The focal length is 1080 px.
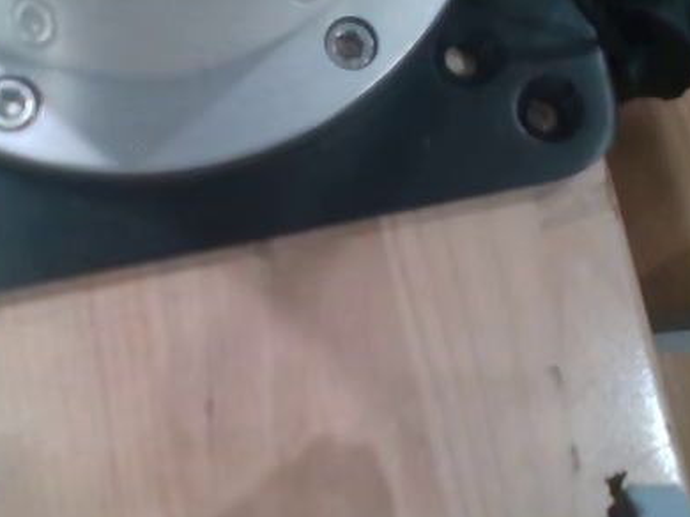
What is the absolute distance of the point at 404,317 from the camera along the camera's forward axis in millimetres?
189

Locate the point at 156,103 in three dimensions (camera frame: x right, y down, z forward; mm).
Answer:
(-25, -21, 144)

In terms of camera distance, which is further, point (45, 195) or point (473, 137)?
point (473, 137)

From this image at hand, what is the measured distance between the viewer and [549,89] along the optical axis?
19.2cm

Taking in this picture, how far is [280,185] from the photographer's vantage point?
166 mm

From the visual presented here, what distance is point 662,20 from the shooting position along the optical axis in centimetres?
18.8

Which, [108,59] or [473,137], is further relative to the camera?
[473,137]

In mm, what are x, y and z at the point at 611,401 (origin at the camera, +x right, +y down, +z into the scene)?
(47, 25, 192)

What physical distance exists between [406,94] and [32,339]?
0.07 m

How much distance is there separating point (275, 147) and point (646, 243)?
2.930 feet

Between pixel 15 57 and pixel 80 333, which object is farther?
pixel 80 333

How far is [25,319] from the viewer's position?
7.05 inches

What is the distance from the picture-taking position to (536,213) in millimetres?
194

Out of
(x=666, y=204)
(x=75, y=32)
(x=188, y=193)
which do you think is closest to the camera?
(x=75, y=32)

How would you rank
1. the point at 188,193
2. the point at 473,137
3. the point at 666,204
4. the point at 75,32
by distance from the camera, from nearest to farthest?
the point at 75,32 < the point at 188,193 < the point at 473,137 < the point at 666,204

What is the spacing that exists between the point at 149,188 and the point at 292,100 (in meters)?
0.03

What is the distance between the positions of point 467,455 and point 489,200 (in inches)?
1.76

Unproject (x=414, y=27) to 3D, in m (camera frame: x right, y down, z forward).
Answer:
(0.011, -0.036, 0.168)

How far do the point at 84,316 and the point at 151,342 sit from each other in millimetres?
12

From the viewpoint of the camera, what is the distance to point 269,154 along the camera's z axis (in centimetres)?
16.5

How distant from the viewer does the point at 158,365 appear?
0.597ft

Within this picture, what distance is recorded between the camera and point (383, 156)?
176mm

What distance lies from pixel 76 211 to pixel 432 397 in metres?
0.07
